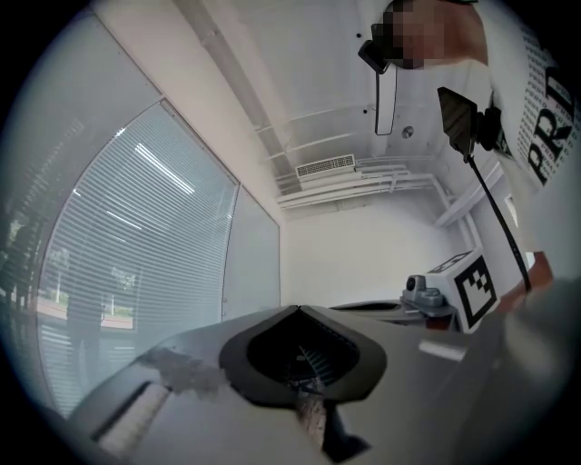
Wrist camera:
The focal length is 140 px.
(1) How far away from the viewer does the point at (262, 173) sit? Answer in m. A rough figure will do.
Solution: about 2.12 meters
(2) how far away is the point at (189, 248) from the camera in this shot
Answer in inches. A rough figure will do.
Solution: about 33 inches
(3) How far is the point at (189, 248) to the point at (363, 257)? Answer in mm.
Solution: about 2537 millimeters
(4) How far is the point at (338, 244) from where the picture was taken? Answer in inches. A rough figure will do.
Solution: about 98 inches
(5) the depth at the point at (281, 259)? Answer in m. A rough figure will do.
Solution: about 2.50 meters
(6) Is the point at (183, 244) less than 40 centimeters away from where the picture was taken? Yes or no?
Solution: no
